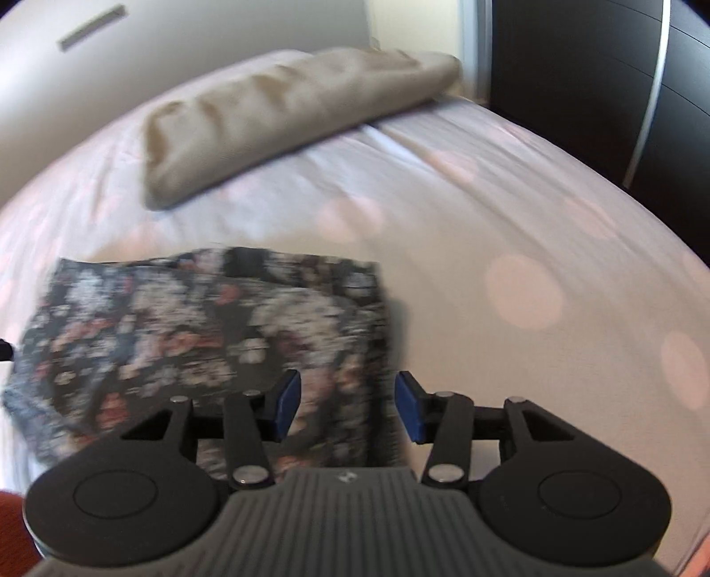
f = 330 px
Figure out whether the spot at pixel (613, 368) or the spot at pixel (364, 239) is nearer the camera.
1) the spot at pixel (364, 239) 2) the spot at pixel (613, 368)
2
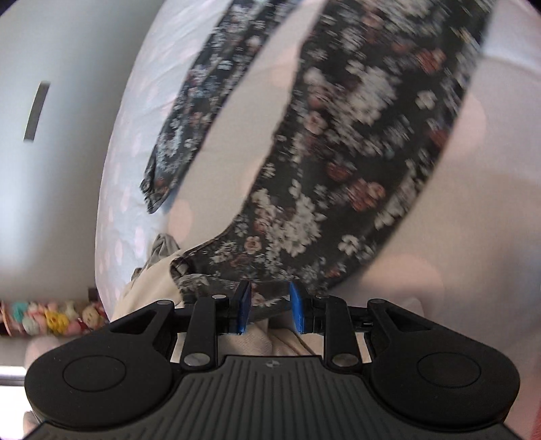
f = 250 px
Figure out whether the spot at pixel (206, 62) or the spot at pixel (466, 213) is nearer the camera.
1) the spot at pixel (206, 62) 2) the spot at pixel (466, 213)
2
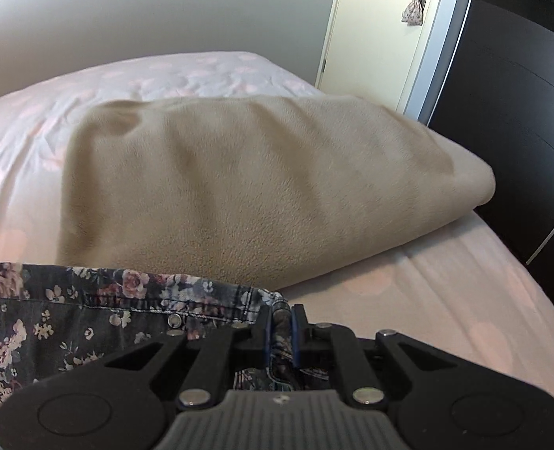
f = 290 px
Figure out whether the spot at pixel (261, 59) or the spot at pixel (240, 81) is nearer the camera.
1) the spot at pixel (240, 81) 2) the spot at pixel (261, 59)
1
